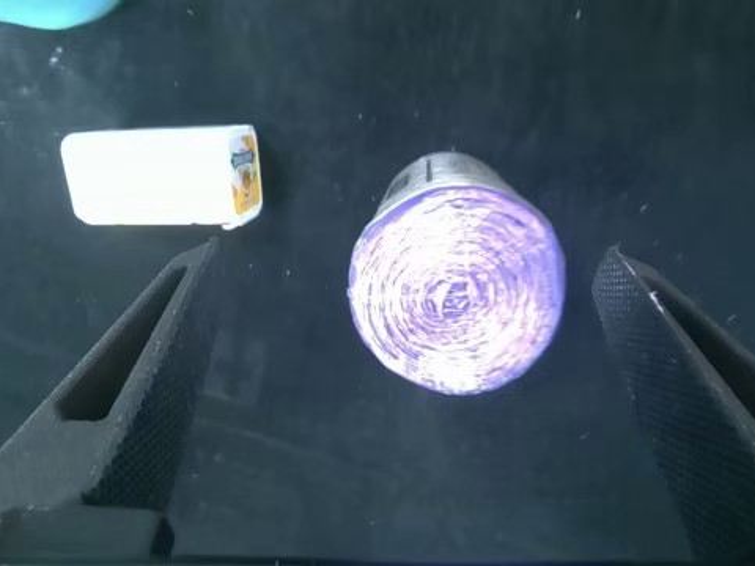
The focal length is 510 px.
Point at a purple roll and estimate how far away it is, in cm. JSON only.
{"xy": [458, 260], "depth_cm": 14.2}
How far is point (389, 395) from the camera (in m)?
0.293
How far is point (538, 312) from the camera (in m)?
0.145
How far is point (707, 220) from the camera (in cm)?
23.7
